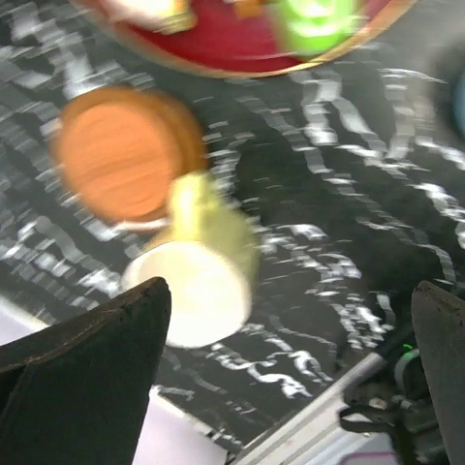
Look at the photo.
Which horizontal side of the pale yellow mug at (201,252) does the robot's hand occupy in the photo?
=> right
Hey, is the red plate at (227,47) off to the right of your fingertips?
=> No.
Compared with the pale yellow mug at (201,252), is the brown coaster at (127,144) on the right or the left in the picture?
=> left
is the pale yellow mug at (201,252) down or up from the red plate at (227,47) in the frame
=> down
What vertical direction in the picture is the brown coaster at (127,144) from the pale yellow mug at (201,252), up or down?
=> up
